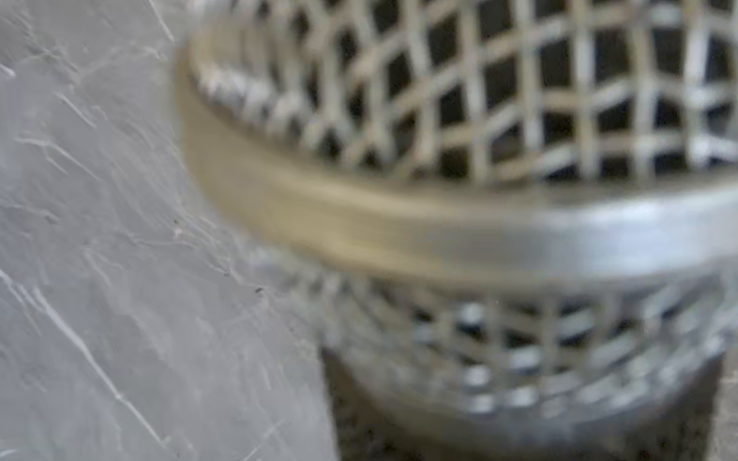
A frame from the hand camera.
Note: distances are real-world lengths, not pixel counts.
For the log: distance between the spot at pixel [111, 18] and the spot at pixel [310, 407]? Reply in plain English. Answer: ~19 cm
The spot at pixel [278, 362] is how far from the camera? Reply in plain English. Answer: I'd estimate 30 cm.
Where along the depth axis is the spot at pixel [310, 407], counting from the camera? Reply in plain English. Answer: Roughly 30 cm.
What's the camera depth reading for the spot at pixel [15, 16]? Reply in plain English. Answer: I'd say 32 cm.
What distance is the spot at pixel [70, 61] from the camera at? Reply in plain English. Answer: Maybe 32 cm.
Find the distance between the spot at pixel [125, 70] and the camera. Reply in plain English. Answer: Depth: 31 cm.
